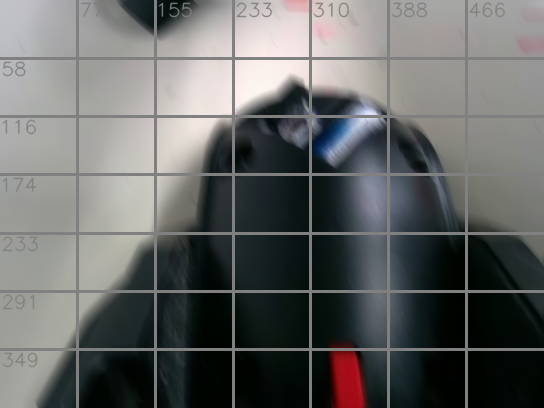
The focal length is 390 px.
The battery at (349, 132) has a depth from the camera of 0.095 m.
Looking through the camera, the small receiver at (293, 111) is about 0.102 m away.
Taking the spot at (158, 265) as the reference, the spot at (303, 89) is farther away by 0.037 m.
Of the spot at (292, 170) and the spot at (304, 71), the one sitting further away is the spot at (304, 71).
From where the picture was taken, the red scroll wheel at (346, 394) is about 0.062 m away.
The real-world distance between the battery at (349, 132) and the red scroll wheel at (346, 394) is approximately 0.058 m.
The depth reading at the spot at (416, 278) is 0.075 m.
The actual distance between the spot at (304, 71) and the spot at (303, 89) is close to 0.034 m.
